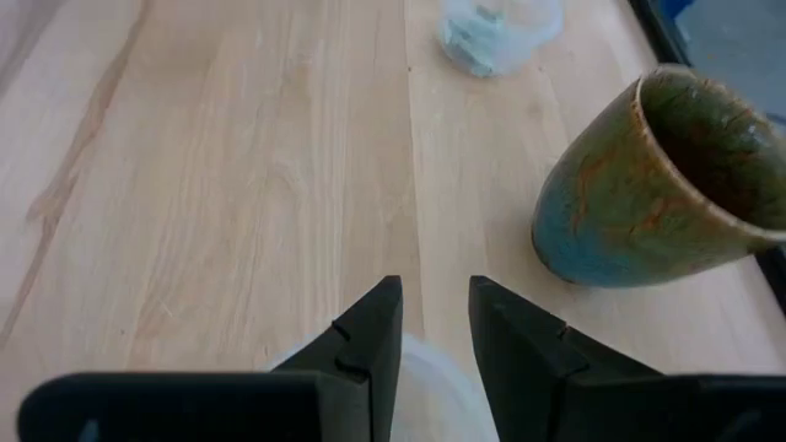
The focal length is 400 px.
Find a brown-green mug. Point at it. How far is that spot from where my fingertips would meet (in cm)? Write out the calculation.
Where the fingertips would meet: pixel (433, 292), depth ≈ 10.9 cm
Brown-green mug: pixel (661, 201), depth ≈ 17.1 cm
Ahead = object depth - fingertip depth = 17.1 - 10.9 = 6.2 cm
Right of the fingertips ≈ 10.5 cm
Down from the fingertips ≈ -2.8 cm
Straight-line distance = √(ahead² + right² + down²) = √(6.2² + 10.5² + (-2.8)²) = 12.5 cm
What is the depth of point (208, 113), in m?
0.24
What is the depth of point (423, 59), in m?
0.33
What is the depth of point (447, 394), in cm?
20.8
